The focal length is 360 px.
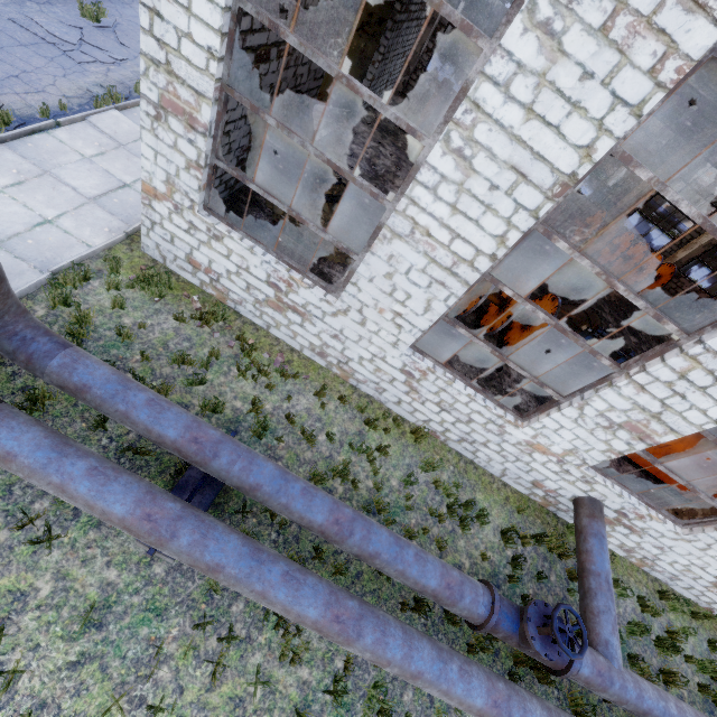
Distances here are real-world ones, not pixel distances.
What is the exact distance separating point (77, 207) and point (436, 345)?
8.63m

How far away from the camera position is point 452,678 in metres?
4.75

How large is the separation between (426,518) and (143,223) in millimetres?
8073

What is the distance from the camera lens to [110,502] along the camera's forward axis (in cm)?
412

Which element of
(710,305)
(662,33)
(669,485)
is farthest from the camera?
(710,305)

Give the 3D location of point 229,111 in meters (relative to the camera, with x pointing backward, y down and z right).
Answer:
(-6.90, -4.75, -2.49)

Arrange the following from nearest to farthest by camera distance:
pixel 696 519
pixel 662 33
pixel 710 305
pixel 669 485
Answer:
pixel 662 33 → pixel 696 519 → pixel 669 485 → pixel 710 305

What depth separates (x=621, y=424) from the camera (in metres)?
6.32

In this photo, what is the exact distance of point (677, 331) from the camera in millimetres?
5055

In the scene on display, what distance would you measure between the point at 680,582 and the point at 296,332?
11400mm

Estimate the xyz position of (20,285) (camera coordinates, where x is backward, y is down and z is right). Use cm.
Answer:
(-612, -125, -576)

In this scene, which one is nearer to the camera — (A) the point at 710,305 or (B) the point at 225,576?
(B) the point at 225,576

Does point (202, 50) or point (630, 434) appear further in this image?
point (630, 434)

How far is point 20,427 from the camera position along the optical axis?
410 cm

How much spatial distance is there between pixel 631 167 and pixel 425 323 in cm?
332

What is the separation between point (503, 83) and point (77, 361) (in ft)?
19.9

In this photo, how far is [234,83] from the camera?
6.55 metres

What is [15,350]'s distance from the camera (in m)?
4.52

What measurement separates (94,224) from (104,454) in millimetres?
4887

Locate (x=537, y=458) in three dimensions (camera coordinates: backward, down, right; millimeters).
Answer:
(-7723, 2160, 3849)

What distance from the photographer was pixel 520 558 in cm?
743

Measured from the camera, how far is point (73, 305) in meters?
6.23
